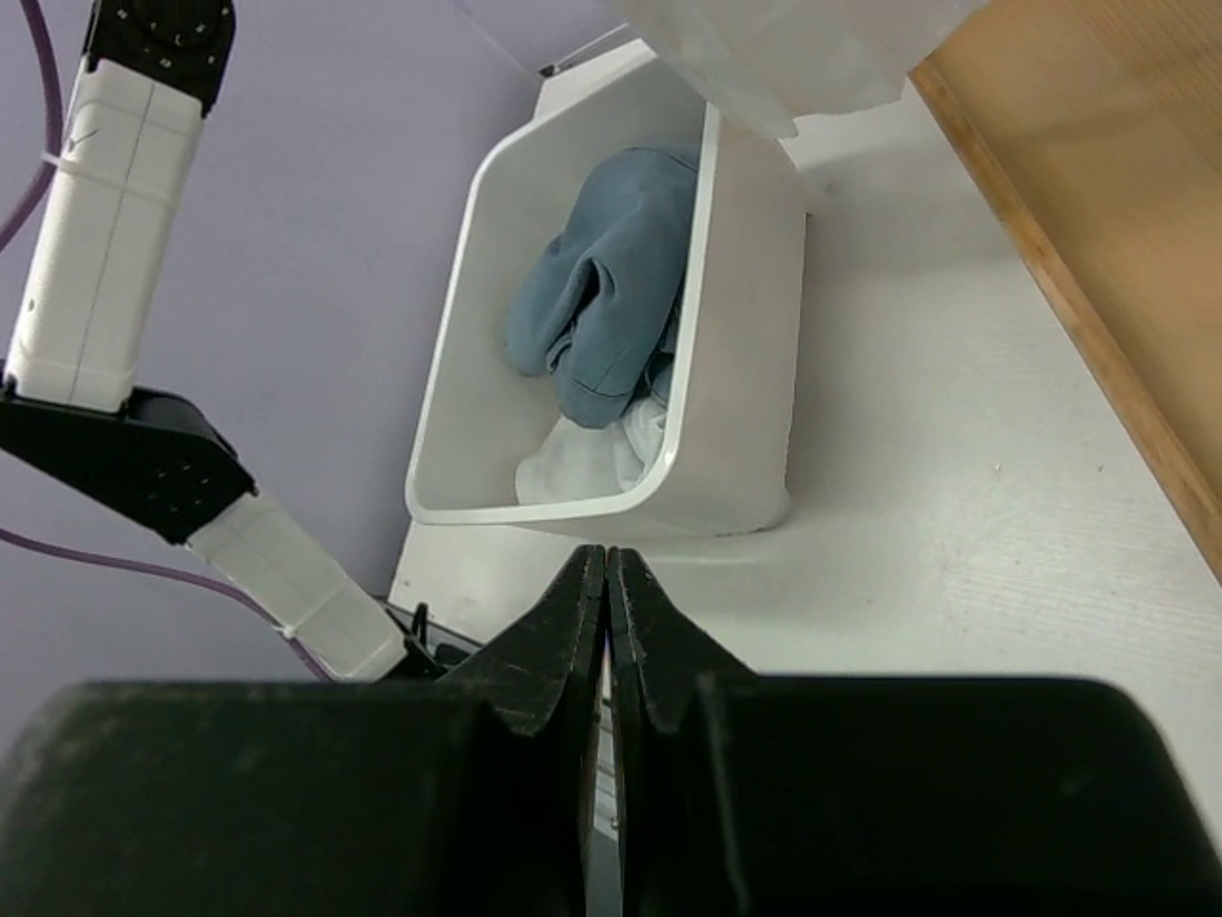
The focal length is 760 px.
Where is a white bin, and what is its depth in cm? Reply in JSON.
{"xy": [715, 482], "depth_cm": 44.8}
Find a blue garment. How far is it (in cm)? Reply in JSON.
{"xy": [596, 304], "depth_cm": 44.9}
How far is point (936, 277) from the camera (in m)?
0.515
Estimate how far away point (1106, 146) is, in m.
0.455
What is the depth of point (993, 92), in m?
0.520
